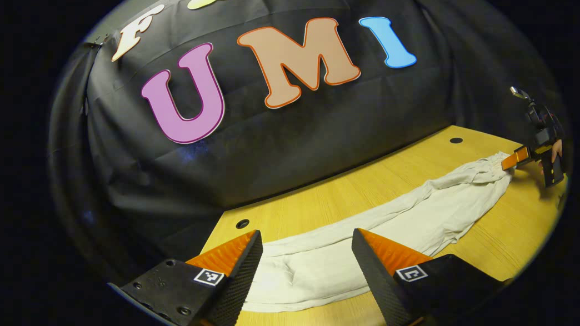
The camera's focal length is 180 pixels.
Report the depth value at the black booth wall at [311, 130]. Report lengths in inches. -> Maybe 21.2 in.
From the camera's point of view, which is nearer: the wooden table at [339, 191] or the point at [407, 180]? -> The point at [407, 180] is closer to the camera.
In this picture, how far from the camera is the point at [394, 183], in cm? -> That's 43.6 cm.
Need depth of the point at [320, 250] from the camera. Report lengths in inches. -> Depth: 12.4 in.
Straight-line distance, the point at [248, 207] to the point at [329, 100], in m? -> roughly 0.513 m
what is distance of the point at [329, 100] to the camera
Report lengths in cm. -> It's about 50.9 cm away.
